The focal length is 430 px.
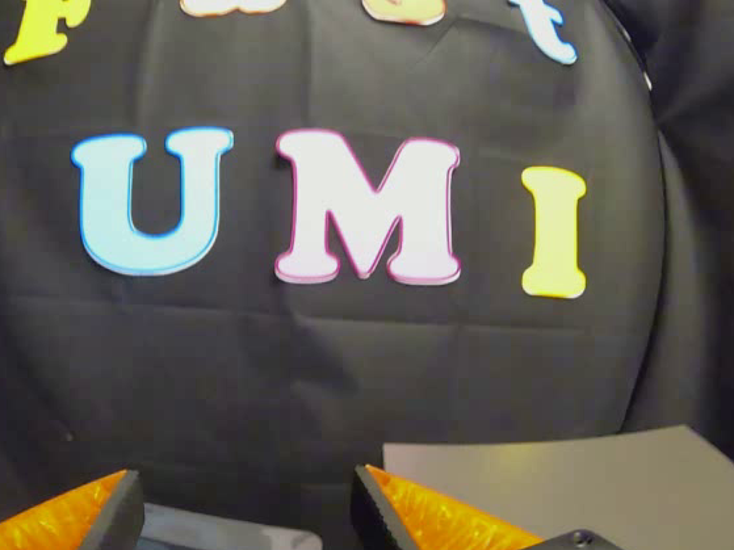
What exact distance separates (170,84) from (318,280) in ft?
1.754

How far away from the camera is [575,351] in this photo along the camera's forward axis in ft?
2.749

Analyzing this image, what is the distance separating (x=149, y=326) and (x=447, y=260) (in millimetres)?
582

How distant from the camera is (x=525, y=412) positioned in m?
0.829

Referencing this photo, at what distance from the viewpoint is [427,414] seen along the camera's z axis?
81.0 centimetres

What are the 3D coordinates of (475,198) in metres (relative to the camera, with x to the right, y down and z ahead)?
(0.219, -0.169, 0.816)

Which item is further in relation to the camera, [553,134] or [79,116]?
[553,134]

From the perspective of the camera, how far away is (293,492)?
0.772m

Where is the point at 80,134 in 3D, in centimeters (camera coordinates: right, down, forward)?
(-54.6, -34.3, 68.0)

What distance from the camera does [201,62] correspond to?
720 mm

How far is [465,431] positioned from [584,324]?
359mm

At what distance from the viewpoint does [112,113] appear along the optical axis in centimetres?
69.0

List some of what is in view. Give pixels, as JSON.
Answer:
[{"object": "grey tabletop", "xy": [617, 494]}]

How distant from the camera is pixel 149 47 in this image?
2.284ft

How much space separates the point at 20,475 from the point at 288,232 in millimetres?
929

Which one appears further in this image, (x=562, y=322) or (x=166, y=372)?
(x=562, y=322)

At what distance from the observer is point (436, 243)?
2.653 ft
